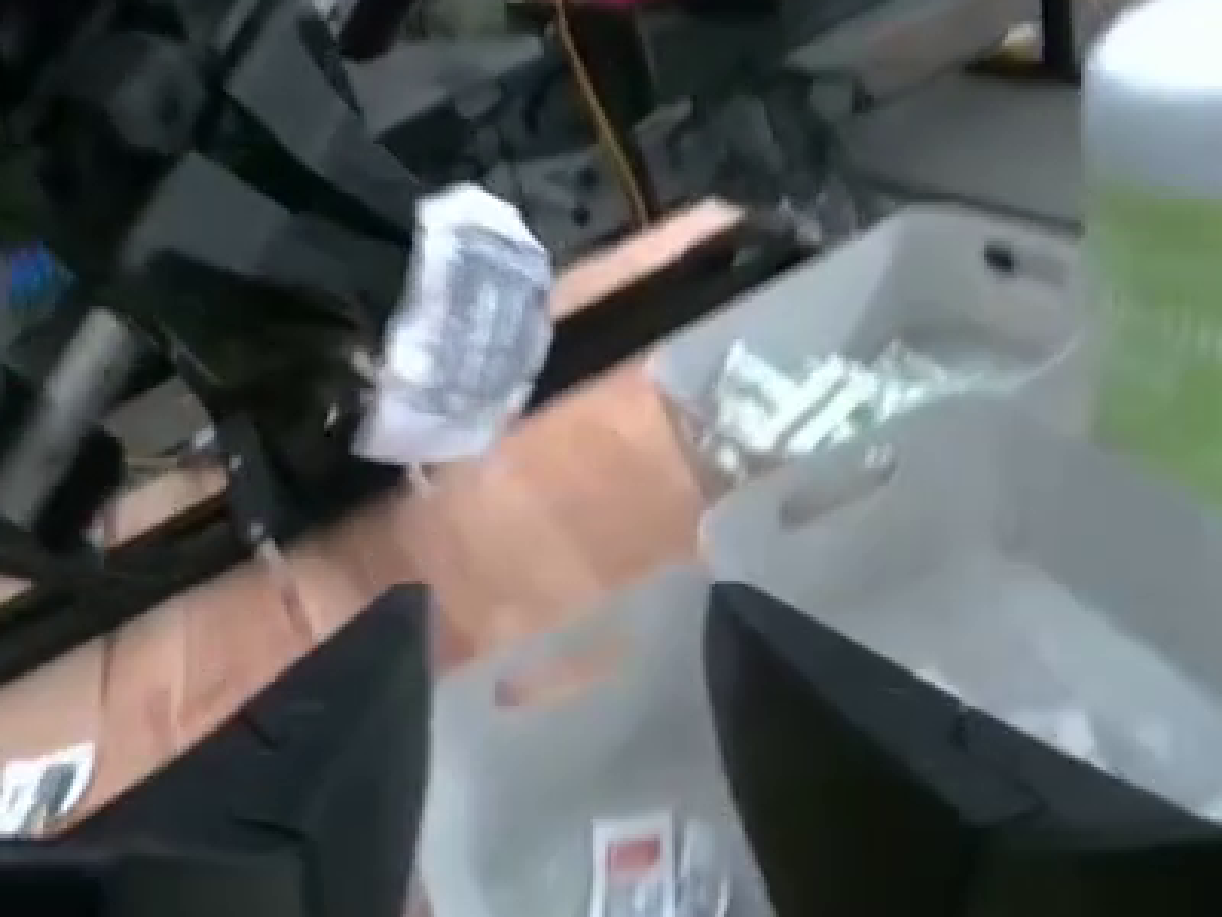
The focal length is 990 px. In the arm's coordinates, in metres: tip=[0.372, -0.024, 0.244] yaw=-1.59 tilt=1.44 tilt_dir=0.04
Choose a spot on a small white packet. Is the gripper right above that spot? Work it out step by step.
Small white packet: pixel (630, 906)
Going straight down, the gripper lands: below the image
Gap right in the image ≈ -0.058 m
Gap up in the image ≈ 0.140 m
Image right, in the arm's axes = (cos(yaw), sin(yaw)) = (cos(-1.59), sin(-1.59)) = (-0.019, -1.000)
Image up, in the arm's axes = (-sin(yaw), cos(yaw)) = (1.000, -0.019)
Move = gap right · image right + gap up · image up = -0.058 · (-0.019, -1.000) + 0.140 · (1.000, -0.019) = (0.141, 0.055) m
Target = tip + move = (0.372, -0.024) + (0.141, 0.055) = (0.513, 0.031) m
Length of the move = √(0.141² + 0.055²) = 0.151 m
Lined up (within 0.02 m)? 0.151 ≥ 0.02, so no
